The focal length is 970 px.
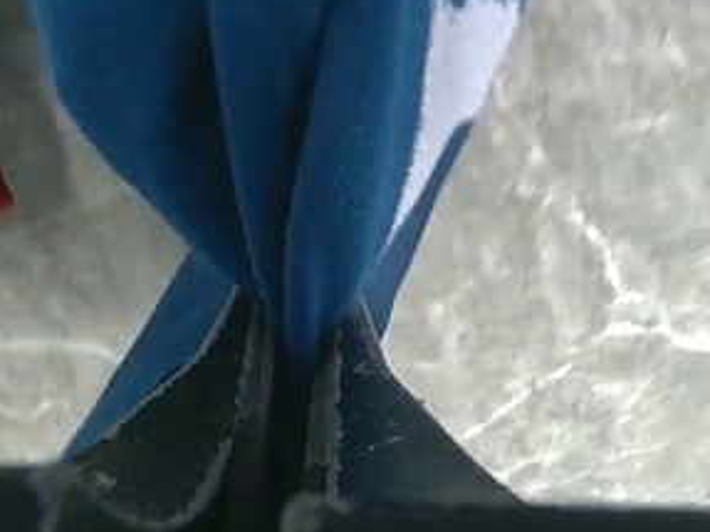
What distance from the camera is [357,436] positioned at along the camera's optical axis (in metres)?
0.088

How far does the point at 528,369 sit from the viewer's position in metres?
0.417

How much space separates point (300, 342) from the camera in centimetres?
11.6

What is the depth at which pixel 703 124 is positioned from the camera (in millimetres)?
387

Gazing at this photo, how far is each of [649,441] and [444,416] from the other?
0.114 m

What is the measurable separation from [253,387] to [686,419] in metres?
0.404

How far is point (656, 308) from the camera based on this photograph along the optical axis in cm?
42.5

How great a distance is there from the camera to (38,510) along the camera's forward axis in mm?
35

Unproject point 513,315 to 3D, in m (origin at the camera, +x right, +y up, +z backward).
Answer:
(0.065, -0.020, -0.400)

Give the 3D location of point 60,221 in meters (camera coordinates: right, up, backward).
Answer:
(-0.097, 0.015, -0.319)

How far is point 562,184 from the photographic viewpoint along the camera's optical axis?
378 millimetres

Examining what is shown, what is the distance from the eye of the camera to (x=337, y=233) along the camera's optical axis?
0.426ft

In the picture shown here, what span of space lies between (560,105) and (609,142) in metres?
0.030

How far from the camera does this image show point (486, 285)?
38.9 centimetres

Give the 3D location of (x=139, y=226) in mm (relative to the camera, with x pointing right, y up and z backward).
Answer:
(-73, 14, -329)
